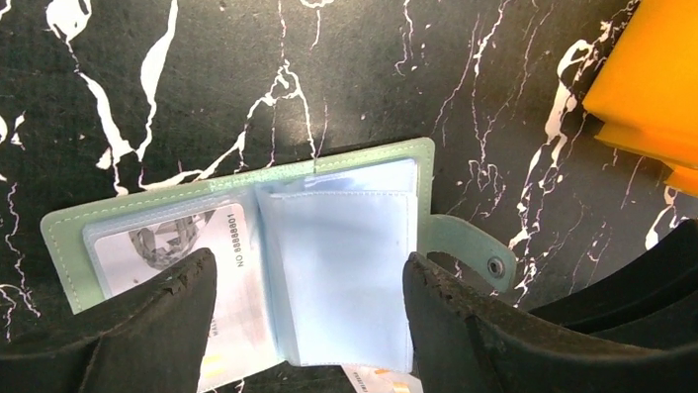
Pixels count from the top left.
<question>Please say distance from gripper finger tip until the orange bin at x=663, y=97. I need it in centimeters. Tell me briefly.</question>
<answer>Distance from the fingertips to the orange bin: 17 centimeters.</answer>
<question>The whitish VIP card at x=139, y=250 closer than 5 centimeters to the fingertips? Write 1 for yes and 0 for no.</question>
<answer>0</answer>
